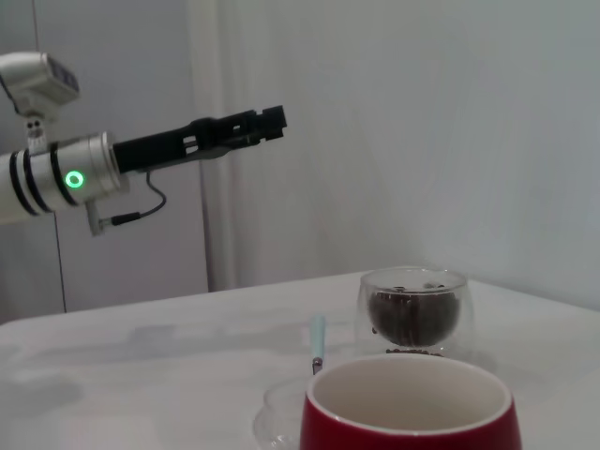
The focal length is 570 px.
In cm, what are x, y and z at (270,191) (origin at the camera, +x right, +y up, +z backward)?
(-8.1, 7.9, -128.2)

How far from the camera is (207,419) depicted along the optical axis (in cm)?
41.4

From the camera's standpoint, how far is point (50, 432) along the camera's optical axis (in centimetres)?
41.3

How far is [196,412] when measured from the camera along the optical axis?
0.427 meters

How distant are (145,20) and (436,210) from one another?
1.047 metres

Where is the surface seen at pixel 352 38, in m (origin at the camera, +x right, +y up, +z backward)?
(0.074, 0.303, -0.921)

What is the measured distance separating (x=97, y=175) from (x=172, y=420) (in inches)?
7.99

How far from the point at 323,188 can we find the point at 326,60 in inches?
9.11

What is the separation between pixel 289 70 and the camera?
3.691ft

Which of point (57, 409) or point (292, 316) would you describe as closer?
point (57, 409)

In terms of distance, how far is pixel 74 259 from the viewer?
1.520 m

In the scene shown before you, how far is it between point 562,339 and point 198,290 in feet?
4.029

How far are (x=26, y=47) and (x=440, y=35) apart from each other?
1.123 metres

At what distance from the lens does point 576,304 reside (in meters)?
0.633

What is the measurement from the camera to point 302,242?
3.867 feet

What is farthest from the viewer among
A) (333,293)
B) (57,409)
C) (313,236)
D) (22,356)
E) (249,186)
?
(249,186)

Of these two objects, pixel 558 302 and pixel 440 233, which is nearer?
pixel 558 302

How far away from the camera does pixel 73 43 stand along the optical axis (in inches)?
57.29

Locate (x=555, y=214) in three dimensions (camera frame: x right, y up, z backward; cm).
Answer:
(27.8, 1.4, -63.8)

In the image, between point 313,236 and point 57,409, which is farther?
point 313,236

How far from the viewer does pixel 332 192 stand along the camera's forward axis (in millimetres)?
1043

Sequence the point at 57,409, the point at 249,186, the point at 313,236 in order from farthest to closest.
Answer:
the point at 249,186
the point at 313,236
the point at 57,409

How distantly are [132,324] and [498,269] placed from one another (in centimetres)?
45.1
